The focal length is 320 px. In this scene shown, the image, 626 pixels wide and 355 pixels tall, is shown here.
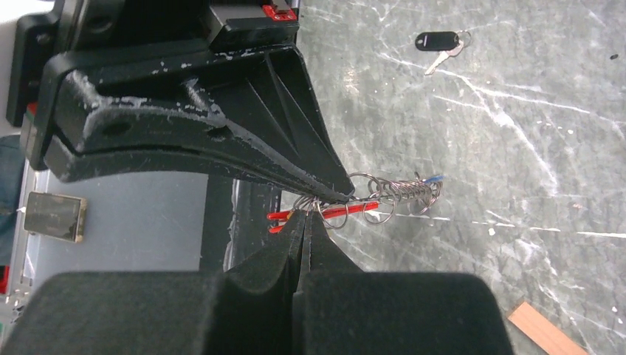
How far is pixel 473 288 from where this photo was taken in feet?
0.106

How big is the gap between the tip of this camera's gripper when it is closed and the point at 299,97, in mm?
58

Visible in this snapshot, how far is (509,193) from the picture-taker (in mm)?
339

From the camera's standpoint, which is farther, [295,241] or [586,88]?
[586,88]

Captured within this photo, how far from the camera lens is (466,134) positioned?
0.359m

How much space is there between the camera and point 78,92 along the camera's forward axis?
0.080 m

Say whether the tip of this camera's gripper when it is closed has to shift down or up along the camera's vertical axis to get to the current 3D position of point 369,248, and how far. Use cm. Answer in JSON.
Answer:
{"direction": "down", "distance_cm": 6.9}

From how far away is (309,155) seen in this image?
0.508 feet

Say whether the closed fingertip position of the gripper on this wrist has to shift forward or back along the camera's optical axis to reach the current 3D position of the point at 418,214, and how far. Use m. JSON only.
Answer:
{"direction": "forward", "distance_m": 0.221}

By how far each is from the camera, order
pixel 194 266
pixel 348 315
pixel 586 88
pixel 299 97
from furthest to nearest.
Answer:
pixel 194 266 > pixel 586 88 > pixel 299 97 > pixel 348 315

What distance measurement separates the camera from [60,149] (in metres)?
0.098

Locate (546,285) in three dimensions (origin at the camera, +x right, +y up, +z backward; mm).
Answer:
(230, -110, -320)

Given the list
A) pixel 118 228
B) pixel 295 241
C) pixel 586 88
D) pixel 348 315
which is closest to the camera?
pixel 348 315

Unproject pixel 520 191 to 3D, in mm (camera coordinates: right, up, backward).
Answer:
(213, -17, -336)

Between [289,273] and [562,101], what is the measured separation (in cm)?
37.8

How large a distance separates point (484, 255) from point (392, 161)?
5.63 inches

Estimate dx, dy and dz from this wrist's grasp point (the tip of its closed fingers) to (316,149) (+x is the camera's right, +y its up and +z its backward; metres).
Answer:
(0.005, 0.032, -0.010)

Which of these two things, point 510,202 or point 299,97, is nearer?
point 299,97

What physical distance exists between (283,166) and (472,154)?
0.288 metres

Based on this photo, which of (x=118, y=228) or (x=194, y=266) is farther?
(x=118, y=228)

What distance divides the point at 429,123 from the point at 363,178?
10.0 cm

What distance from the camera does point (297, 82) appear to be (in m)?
0.156

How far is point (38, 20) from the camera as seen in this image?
0.079 meters

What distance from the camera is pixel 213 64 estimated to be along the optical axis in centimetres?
11.3

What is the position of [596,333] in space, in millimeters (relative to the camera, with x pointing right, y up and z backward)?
(265, -150, -303)

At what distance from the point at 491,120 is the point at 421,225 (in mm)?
140

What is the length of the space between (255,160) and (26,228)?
72.2 centimetres
